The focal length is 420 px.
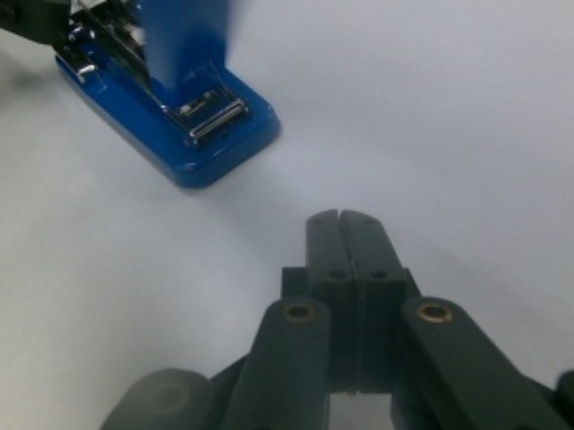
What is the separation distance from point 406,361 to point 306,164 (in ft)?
0.34

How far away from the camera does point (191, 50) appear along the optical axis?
149 millimetres

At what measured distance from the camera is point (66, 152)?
0.18m

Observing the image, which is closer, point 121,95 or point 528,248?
point 528,248

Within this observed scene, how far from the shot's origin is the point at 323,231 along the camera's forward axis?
9.8 cm

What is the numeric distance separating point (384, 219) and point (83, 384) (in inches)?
4.19

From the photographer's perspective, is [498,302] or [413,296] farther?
[498,302]

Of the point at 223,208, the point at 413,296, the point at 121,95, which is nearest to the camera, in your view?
the point at 413,296

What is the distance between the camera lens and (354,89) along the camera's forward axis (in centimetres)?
18.3

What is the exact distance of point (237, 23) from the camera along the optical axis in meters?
0.23

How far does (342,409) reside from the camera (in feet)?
0.36

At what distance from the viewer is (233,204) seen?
0.509 ft

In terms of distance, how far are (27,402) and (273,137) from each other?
0.395ft

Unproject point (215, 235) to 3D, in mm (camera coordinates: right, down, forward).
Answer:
(-25, 7, 148)

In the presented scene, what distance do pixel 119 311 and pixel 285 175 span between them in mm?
74

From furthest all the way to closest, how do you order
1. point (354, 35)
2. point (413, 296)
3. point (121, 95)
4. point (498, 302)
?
point (354, 35) > point (121, 95) > point (498, 302) > point (413, 296)

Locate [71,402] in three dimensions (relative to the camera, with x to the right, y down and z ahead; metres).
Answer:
(-0.062, 0.054, 0.121)

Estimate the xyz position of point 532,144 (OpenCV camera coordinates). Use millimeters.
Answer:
(92, -26, 151)

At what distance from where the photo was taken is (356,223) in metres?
0.10

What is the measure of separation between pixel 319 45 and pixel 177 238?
0.398 ft

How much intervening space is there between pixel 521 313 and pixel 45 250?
16.1cm

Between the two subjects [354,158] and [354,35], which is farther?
[354,35]

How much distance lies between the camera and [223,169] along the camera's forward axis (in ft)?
0.53
